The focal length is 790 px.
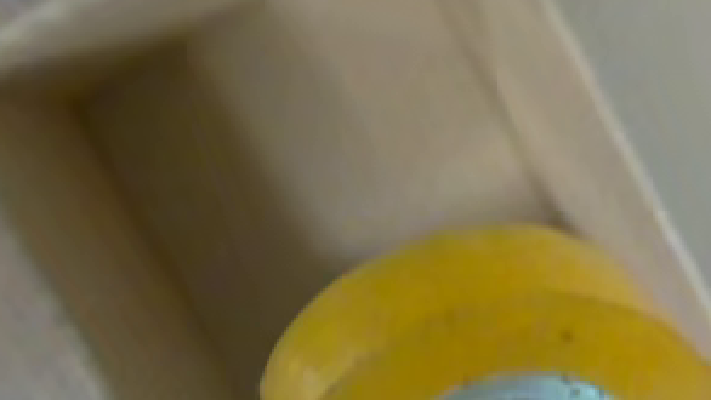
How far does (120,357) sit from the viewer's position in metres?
0.256

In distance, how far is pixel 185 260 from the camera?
28.1 cm

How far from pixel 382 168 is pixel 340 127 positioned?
0.021 m

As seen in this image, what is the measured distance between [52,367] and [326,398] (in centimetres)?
23.4

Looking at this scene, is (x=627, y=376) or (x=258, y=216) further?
(x=258, y=216)

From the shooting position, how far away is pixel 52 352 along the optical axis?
0.935 feet

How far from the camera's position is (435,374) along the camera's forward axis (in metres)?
0.084

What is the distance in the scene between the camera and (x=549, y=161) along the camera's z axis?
0.878 feet

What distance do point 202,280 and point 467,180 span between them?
10.1 cm

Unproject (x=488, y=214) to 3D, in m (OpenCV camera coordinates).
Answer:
(0.047, 0.005, 0.283)

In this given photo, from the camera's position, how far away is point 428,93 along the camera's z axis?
27.7 centimetres

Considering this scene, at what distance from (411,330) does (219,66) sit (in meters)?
0.207

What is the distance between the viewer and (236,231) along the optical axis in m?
0.280

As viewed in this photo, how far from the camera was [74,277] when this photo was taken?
0.830 feet

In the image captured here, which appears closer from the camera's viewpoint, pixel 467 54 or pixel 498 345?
pixel 498 345

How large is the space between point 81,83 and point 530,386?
0.725ft

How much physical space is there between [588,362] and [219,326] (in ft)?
0.702

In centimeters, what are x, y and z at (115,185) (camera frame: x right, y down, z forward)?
(-8.5, -0.5, 27.7)

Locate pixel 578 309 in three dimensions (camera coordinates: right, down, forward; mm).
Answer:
(23, 11, 83)

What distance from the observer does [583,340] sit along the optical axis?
0.085 meters
